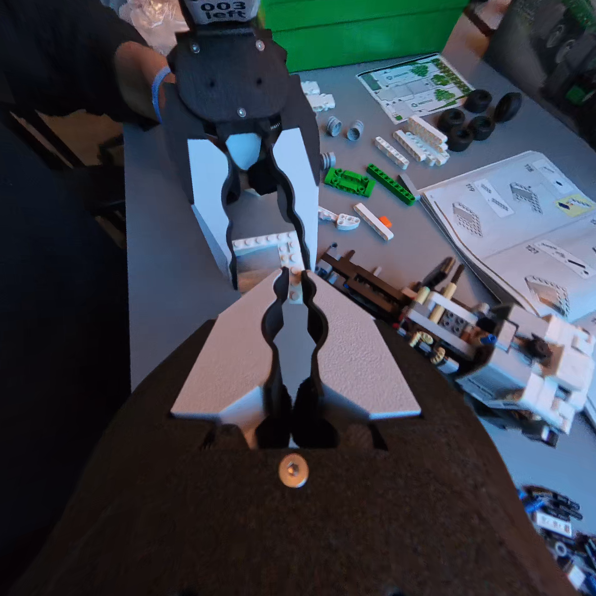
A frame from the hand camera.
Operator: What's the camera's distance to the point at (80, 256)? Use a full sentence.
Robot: The point at (80, 256) sits 24.4 centimeters from the camera.
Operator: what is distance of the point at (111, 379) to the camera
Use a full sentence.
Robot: Looking through the camera, the point at (111, 379) is about 22.8 centimeters away.
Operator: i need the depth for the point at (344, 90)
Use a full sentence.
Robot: The point at (344, 90) has a depth from the camera of 36.2 centimeters.
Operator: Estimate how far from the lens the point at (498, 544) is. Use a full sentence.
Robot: The distance from the camera to the point at (498, 544) is 4.1 centimeters.
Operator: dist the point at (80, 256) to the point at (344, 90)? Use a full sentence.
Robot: The actual distance between the point at (80, 256) and the point at (344, 90) is close to 39.9 centimeters.
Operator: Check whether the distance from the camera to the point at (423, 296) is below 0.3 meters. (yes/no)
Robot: yes
